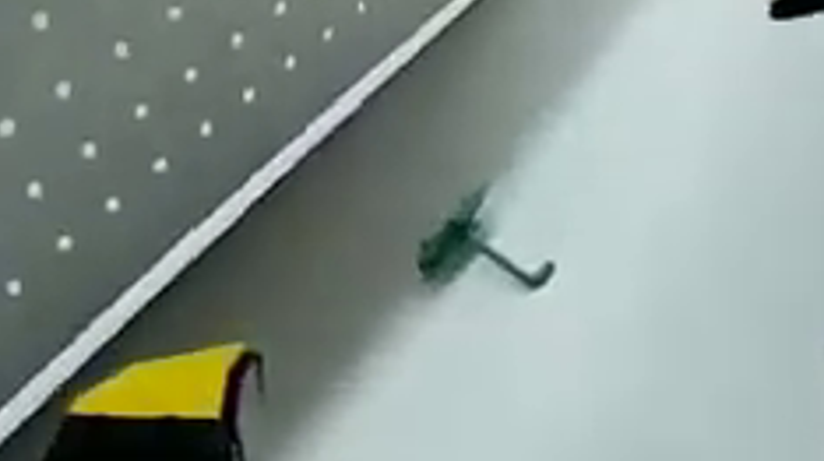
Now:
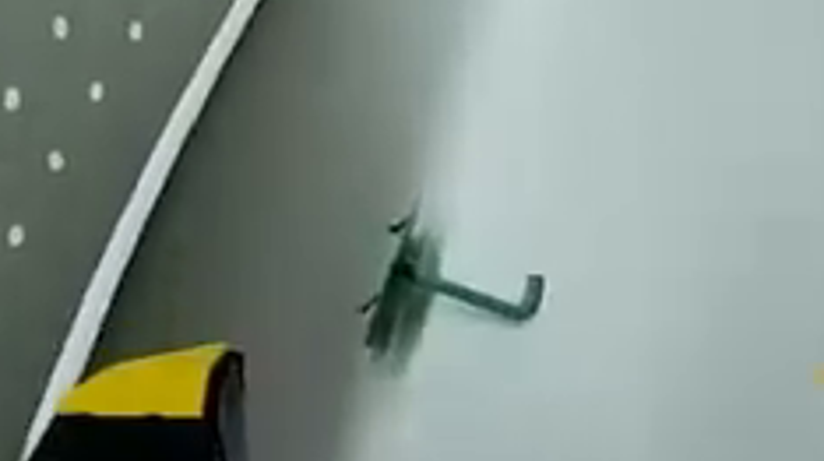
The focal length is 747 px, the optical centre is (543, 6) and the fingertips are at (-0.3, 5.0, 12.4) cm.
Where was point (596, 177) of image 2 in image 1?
[623, 211]
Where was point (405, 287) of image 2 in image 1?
[458, 240]
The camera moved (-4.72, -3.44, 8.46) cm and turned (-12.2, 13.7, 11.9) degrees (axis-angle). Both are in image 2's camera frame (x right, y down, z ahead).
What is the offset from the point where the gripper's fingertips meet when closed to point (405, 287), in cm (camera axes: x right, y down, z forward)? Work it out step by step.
In image 1: (458, 240)
Lens distortion: large, but it mostly cancels out here
Corrected for the turn = (458, 240) rotated by (12.2, -13.7, -11.9) degrees = (313, 112)
Disparity in y = 112 - 287 = -175 px
Pixels from centre = 112 - 6 = 106 px
Depth = (focal length * move down - pixels from centre * move ahead) / disparity = (747 * (-3.44) - 106 * 8.46) / (-175) = (-2569.68 - 896.76) / (-175) = -3466.44 / (-175) = 19.8 cm
Right of the camera ~ -3.9 cm
Down from the camera ~ 7.9 cm
From the fingertips = (right, down, depth) - fingertips = (-3.9, 7.9, 19.8) - (-0.3, 5.0, 12.4) = (-3.6, 2.9, 7.4) cm
Between the fingers? no
